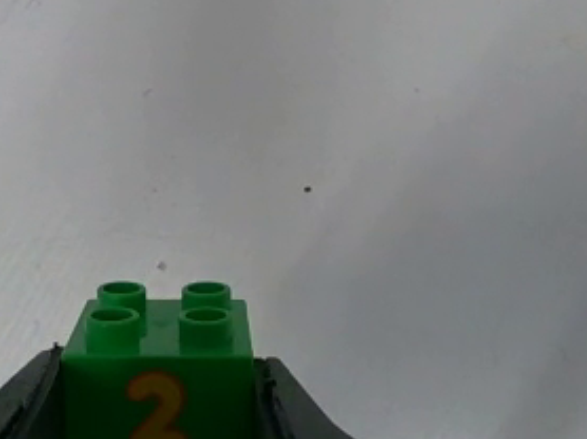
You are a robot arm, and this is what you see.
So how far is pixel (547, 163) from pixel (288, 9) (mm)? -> 106 mm
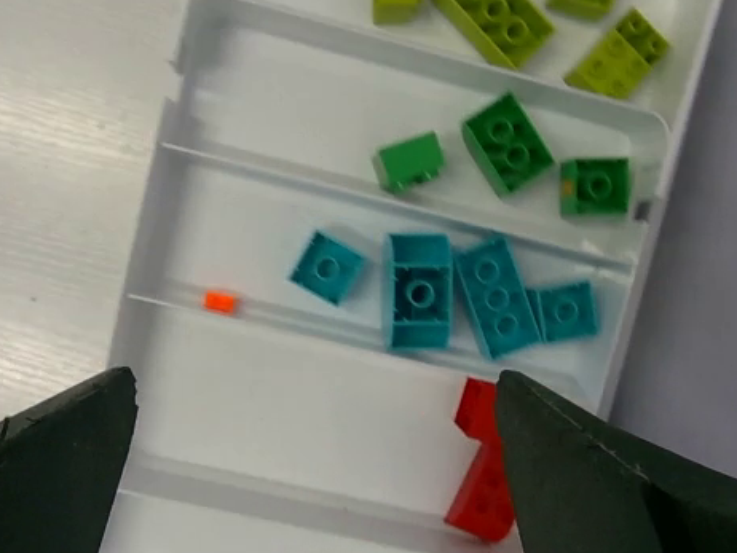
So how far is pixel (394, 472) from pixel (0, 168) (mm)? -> 285 mm
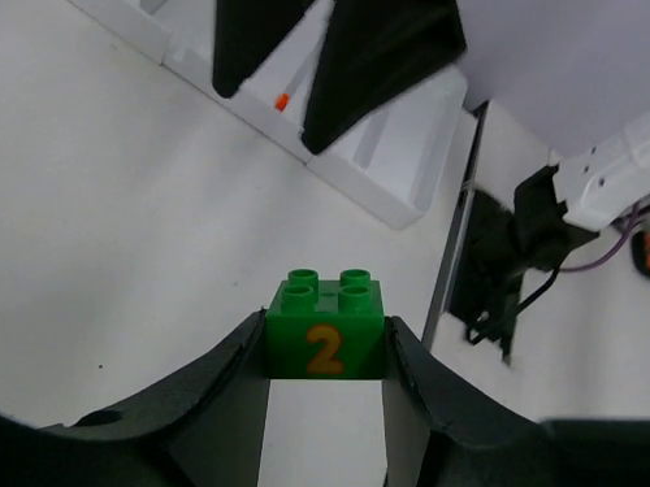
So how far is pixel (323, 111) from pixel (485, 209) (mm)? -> 488 mm
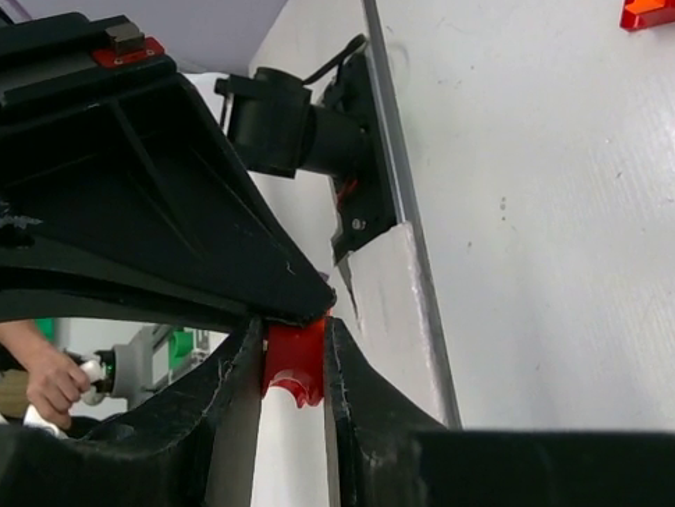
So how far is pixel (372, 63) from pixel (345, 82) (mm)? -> 38 mm
